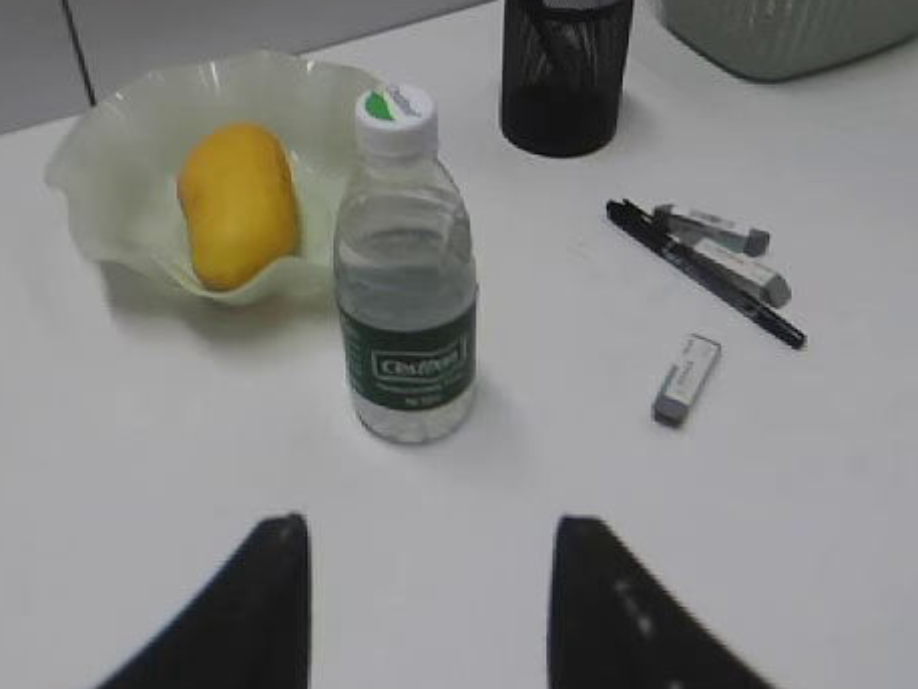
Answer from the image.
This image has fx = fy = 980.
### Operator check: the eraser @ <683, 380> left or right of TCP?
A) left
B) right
B)

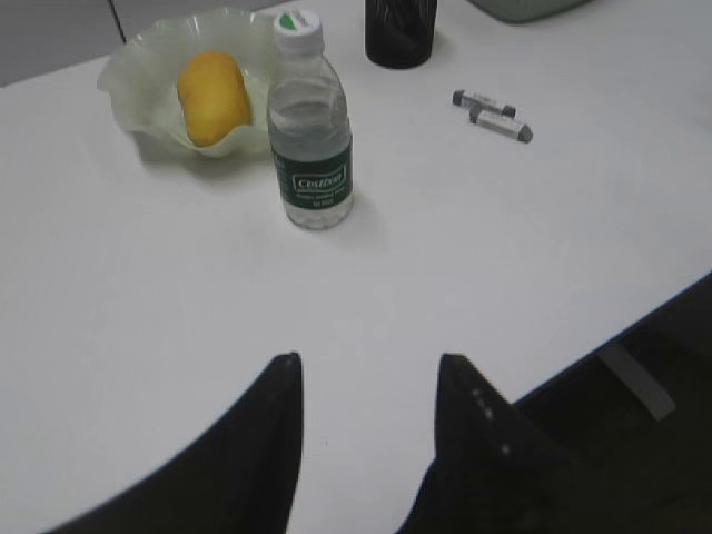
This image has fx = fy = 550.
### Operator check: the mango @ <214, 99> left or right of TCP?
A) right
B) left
B)

